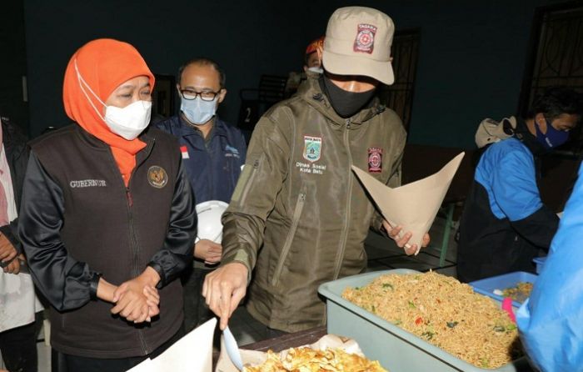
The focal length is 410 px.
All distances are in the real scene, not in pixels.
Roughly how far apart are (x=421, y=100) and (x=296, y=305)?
6.04m

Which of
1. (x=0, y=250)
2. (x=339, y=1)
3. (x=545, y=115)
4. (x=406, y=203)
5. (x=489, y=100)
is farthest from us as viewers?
(x=339, y=1)

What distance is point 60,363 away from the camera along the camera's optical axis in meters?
1.38

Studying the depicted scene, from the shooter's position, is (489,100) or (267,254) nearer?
(267,254)

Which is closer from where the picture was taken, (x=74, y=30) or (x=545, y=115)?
(x=545, y=115)

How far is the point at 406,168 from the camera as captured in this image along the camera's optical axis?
709cm

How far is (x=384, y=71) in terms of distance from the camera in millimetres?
1274

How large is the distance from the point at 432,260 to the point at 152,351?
12.6 ft

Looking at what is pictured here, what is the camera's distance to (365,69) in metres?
1.23

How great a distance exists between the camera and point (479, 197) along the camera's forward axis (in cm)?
227

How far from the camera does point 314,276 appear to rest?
141 cm

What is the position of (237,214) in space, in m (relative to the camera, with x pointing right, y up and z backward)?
(-0.16, -0.08, -1.21)

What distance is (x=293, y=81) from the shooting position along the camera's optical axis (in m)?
8.25

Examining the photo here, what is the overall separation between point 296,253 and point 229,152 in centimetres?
104

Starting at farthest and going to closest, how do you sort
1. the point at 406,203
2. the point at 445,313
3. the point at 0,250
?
the point at 0,250 → the point at 406,203 → the point at 445,313

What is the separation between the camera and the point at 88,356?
1361 millimetres

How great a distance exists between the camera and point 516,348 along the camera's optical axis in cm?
93

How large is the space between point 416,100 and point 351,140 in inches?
231

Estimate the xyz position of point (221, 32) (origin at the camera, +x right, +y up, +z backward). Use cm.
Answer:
(-142, 310, -830)

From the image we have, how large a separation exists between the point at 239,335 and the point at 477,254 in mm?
1650

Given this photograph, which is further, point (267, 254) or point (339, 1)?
point (339, 1)

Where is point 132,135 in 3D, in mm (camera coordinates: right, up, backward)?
(-561, 177, -1448)

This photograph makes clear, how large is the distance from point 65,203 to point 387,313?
1044 mm
